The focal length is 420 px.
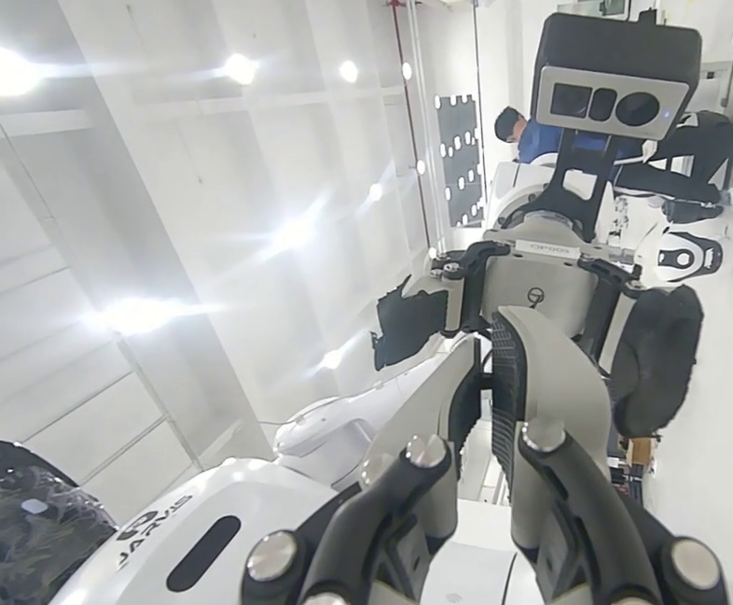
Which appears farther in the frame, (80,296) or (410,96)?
(410,96)

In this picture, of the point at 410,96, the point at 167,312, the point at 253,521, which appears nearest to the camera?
the point at 253,521

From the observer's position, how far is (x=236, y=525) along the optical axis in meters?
0.423

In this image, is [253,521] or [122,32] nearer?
[253,521]

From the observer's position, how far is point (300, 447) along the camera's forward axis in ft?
1.913

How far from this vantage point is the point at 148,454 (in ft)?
13.712

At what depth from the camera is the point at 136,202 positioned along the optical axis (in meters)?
3.936

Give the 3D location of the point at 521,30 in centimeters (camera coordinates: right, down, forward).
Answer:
(218.1, -376.1, 567.0)

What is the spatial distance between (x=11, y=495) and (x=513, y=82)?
22.651 feet

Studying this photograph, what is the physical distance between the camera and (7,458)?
0.613m

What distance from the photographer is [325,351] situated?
5426mm

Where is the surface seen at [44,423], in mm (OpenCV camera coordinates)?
(-2187, 902, 3702)

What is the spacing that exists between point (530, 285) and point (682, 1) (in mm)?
5318

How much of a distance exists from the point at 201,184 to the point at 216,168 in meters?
0.214

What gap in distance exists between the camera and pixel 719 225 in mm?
2332

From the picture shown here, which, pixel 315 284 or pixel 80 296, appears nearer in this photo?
pixel 80 296

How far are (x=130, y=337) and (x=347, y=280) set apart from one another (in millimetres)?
2356

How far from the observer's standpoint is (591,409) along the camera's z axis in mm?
82

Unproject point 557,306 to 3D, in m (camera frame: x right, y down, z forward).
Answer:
(0.098, 0.002, 0.197)

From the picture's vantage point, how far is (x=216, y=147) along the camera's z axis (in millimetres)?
4330

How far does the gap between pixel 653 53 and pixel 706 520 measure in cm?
314.3

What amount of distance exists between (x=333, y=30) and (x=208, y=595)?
19.362 ft

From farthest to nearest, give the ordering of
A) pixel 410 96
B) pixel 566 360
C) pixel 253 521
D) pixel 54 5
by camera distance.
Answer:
pixel 410 96, pixel 54 5, pixel 253 521, pixel 566 360
